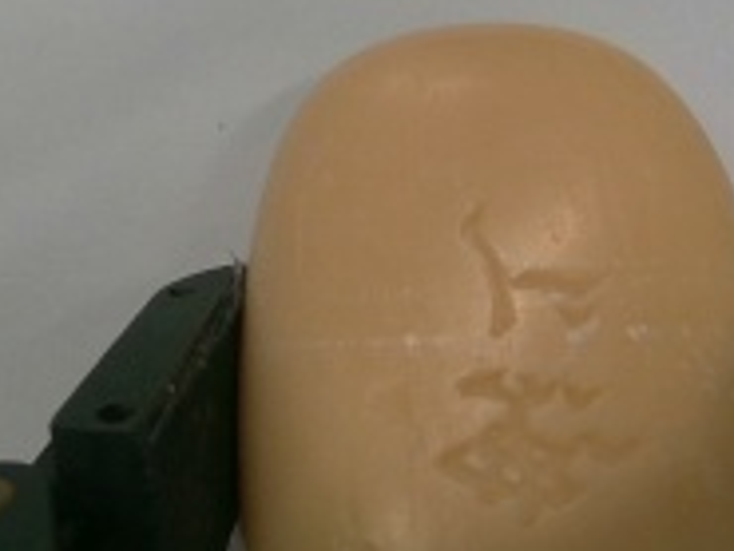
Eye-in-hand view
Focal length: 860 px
[INFO] distance from camera to the point at [335, 358]: 7.6 cm.
[INFO] camera range to the tan soap bar seen at [521, 398]: 7.1 cm.
[INFO] the point at [144, 188] depth: 12.0 cm.
[INFO] measured depth of the point at [299, 116]: 9.6 cm.
[INFO] depth to the point at [21, 303]: 11.5 cm.
